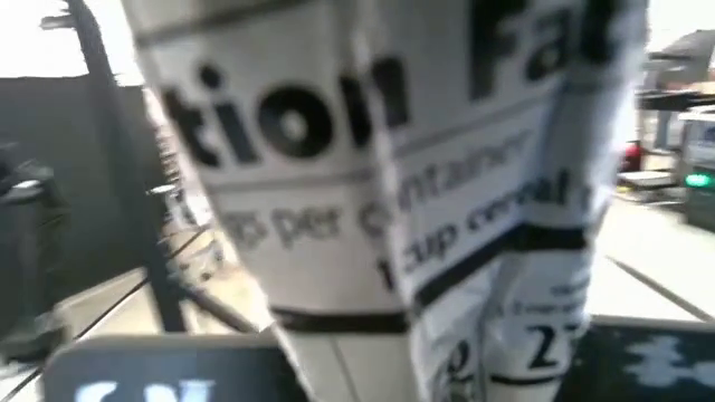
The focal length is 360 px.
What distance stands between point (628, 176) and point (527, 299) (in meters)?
4.955

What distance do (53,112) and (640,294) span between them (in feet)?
14.428

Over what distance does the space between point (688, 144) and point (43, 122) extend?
5373mm

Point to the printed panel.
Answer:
(392, 168)

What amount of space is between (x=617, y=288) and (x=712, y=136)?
174.9 centimetres

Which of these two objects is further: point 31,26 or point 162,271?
point 31,26

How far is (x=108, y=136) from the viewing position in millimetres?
528

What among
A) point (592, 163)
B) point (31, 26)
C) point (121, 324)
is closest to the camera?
point (592, 163)

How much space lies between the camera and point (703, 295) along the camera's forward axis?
6.813 ft

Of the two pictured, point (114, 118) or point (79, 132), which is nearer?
point (114, 118)

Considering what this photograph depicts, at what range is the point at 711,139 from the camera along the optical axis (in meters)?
2.896

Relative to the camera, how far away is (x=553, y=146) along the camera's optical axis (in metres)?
0.055

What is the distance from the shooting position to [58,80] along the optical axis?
9.787ft

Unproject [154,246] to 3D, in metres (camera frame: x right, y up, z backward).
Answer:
(-0.318, -0.075, -0.570)

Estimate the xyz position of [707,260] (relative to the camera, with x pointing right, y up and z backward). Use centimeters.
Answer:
(237.2, -41.8, -242.2)

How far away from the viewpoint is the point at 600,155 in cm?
5.5

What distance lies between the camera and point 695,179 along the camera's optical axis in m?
2.932

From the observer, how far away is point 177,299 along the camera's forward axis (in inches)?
23.43
